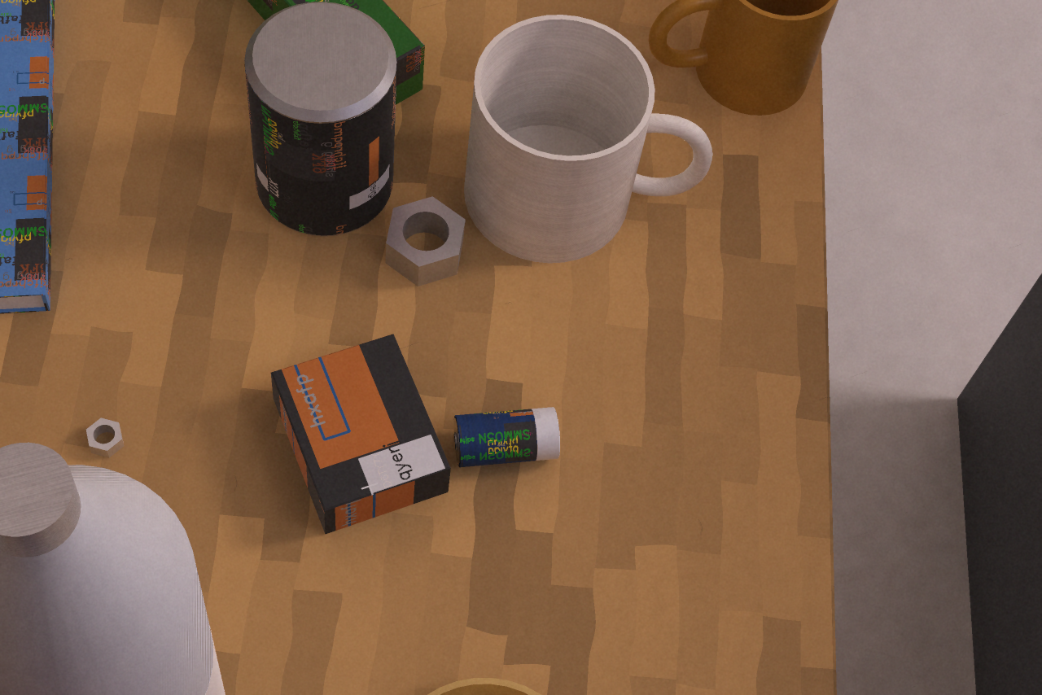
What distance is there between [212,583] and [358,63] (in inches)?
10.27

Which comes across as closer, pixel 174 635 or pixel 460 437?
pixel 174 635

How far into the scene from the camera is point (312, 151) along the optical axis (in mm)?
841

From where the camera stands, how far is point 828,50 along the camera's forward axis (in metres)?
1.856

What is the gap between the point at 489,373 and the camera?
34.74 inches

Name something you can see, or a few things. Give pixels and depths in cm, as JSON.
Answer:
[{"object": "box", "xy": [360, 433], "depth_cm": 82.7}]

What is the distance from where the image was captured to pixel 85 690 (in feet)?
1.785

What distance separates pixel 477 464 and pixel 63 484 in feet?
1.187

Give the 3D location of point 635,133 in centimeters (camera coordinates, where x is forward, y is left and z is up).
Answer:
(84.5, -5.6, 10.5)

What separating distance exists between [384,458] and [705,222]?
0.237 metres

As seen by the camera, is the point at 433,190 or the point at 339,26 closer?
the point at 339,26

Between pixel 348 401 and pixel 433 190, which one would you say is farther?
pixel 433 190

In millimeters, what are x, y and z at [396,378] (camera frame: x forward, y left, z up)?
(843, 61, -15)

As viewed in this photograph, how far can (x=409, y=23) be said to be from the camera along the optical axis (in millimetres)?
988

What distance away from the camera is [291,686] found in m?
0.795

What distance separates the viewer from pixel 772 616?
2.727ft

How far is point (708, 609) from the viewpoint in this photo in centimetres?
83.0

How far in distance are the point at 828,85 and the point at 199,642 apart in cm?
136.9
